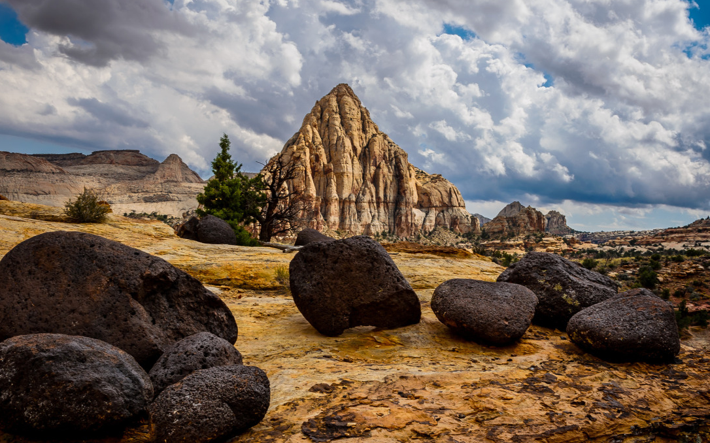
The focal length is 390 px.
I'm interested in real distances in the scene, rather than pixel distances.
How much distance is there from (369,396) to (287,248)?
17.6m

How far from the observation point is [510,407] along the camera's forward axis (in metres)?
5.37

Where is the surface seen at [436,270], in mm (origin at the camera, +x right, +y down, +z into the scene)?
(3451, 2094, 16571)

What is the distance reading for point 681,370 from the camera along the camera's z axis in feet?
24.4

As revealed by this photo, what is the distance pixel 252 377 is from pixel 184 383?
2.61 feet

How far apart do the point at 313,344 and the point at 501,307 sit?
4.34m

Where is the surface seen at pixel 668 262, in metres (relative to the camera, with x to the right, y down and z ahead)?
(31.17, 4.19, 39.15)

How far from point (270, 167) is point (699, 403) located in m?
30.8

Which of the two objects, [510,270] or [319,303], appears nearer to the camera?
[319,303]

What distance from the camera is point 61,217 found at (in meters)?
17.9

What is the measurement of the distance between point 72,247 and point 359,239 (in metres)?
5.89

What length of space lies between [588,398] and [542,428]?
152 centimetres

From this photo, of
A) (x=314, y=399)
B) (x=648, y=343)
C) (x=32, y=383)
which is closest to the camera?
(x=32, y=383)

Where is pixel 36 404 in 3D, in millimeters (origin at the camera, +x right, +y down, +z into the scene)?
(-3442, 1984, 4113)

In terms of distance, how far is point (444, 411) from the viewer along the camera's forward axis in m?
5.17

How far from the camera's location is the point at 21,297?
5.90m

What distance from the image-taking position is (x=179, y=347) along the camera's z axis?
228 inches

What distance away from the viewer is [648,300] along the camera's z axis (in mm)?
8630

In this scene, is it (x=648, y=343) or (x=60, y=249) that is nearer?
(x=60, y=249)

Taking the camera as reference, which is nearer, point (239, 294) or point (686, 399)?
point (686, 399)

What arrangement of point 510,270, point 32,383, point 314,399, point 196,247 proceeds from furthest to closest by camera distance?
point 196,247 > point 510,270 > point 314,399 > point 32,383

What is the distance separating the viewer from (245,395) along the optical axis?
185 inches

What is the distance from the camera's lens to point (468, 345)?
29.4 feet
